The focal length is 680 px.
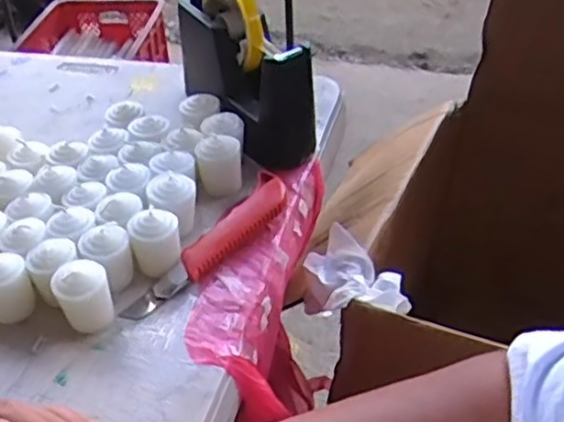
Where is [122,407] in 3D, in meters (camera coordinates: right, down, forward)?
(-0.103, 0.127, 0.423)

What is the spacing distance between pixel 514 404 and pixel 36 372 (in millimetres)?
301

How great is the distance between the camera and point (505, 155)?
80.1 centimetres

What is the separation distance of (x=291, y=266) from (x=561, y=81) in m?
0.35

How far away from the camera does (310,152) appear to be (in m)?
0.62

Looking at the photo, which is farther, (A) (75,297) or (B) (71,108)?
(B) (71,108)

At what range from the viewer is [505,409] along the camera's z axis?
35.8cm

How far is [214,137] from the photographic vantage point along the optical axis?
0.58 m

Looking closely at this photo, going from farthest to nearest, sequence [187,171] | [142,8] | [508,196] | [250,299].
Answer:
[142,8] > [508,196] > [187,171] > [250,299]

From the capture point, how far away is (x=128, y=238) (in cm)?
49.4

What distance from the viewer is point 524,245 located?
895 mm

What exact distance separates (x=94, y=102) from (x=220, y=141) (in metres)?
0.24

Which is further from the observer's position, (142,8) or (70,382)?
(142,8)

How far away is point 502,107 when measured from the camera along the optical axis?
74.6 centimetres

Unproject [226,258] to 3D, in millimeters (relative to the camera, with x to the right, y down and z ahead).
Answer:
(-44, 37, 526)

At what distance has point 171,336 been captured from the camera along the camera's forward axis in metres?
0.47

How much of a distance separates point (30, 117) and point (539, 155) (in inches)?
21.92

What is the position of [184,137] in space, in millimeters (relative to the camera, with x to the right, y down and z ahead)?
(-84, -63, 590)

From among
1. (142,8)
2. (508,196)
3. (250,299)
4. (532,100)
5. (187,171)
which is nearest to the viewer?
(250,299)

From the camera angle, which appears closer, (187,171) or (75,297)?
(75,297)

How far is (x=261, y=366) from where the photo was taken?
499 millimetres

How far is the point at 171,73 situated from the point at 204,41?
14.5 centimetres

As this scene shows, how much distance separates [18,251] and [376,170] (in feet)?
1.32
